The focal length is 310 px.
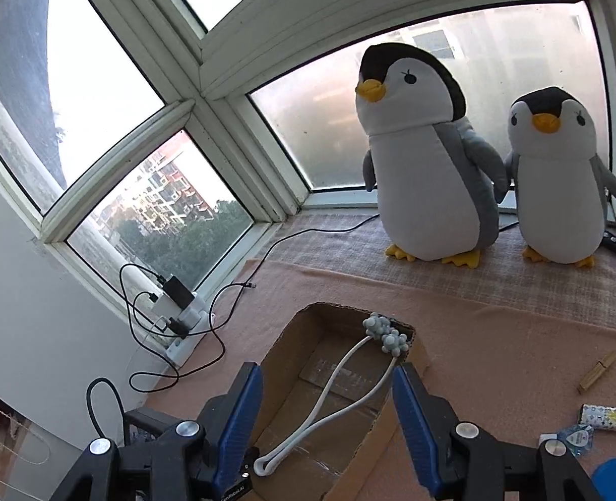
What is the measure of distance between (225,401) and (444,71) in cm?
37.8

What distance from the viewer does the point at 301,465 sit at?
29.3cm

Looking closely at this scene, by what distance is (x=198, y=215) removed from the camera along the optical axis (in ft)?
2.270

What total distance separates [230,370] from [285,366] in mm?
149

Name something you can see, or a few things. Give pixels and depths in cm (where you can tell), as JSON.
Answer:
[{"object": "blue lid", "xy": [613, 481]}, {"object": "clothespin", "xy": [598, 365]}, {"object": "white two-armed massager", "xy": [341, 408], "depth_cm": 32.7}, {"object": "small tube", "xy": [613, 415]}, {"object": "long open cardboard box", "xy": [361, 474], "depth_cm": 23.6}]

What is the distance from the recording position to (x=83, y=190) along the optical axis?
1.520 ft

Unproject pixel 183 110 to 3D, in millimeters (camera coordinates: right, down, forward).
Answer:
(-267, -304, 583)

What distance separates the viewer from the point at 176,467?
56mm

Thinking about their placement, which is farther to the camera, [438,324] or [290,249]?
[290,249]

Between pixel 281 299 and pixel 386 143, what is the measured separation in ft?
1.059

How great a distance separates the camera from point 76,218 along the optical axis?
480mm

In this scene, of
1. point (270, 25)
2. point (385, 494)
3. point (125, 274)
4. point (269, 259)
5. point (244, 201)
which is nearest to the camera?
point (385, 494)

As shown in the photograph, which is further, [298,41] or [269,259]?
[269,259]

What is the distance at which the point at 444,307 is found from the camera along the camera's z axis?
36.2 centimetres

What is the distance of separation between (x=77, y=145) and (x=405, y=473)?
2.521ft

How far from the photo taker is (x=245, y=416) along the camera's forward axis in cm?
8.7

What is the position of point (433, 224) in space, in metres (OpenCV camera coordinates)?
(0.163, -0.037, 0.385)

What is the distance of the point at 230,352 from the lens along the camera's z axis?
0.515 m
